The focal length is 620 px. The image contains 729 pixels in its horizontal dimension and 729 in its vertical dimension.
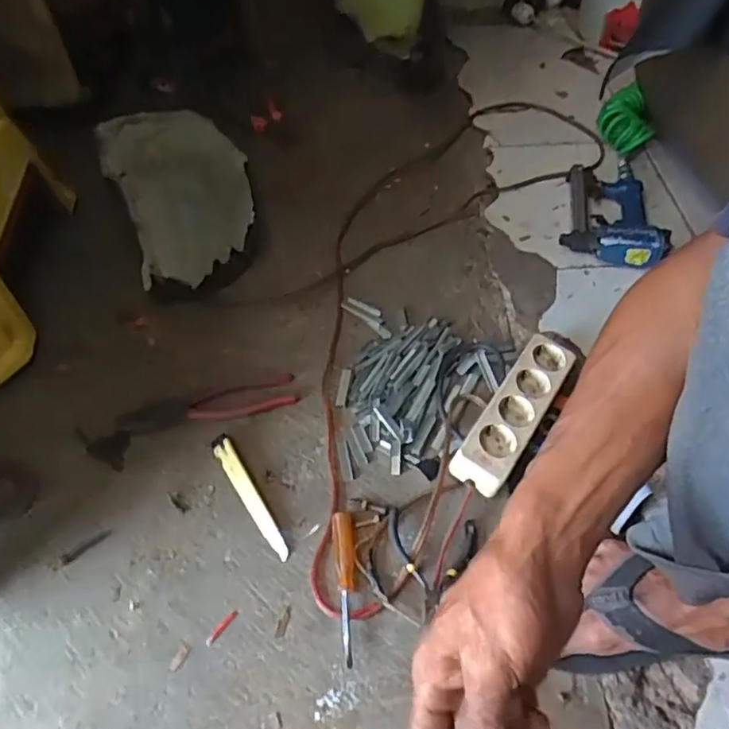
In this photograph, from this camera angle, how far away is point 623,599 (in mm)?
527

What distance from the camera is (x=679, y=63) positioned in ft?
2.609

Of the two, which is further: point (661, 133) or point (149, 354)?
point (661, 133)

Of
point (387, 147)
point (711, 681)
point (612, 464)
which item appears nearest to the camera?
point (612, 464)

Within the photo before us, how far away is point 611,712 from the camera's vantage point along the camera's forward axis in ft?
1.742

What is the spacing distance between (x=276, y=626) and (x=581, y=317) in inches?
20.50

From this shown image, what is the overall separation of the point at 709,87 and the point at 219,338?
705mm

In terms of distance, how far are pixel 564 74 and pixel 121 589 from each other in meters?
1.181

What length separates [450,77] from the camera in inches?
47.65

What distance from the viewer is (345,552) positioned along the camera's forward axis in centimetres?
59.8

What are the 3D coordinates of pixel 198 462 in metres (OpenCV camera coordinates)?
(-0.179, 0.105, 0.675)

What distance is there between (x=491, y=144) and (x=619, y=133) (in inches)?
8.15

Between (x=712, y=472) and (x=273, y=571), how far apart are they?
0.408 m

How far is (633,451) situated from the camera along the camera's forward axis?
14.26 inches

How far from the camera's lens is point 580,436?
361 mm

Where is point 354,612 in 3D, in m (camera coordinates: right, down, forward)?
(-0.009, 0.229, 0.572)

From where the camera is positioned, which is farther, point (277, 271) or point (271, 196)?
point (271, 196)

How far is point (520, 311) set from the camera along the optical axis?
2.648 feet

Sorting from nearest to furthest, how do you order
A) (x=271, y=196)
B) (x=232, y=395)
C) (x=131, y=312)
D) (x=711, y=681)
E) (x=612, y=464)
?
(x=612, y=464) < (x=711, y=681) < (x=232, y=395) < (x=131, y=312) < (x=271, y=196)

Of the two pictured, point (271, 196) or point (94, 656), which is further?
point (271, 196)

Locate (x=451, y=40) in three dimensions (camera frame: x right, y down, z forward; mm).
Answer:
(164, -612, 1171)

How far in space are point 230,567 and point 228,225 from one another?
51.2 cm

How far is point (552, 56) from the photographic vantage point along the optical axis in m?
1.266
